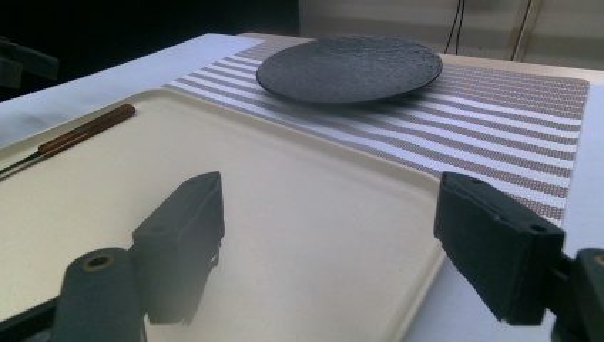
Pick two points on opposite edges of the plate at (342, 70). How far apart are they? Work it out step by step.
Actual size ≈ 20.1 cm
Opposite edges: (258, 70), (440, 70)
Apparent size = 440 - 258 = 182 px
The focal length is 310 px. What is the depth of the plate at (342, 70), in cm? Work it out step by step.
Distance = focal length × actual size / apparent size = 310 × 20.1 / 182 = 34.2 cm
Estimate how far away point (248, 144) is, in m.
0.272
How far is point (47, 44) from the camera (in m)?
0.655
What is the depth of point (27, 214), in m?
0.229
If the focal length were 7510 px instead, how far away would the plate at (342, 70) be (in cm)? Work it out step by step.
Distance = focal length × actual size / apparent size = 7510 × 20.1 / 182 = 829.4 cm
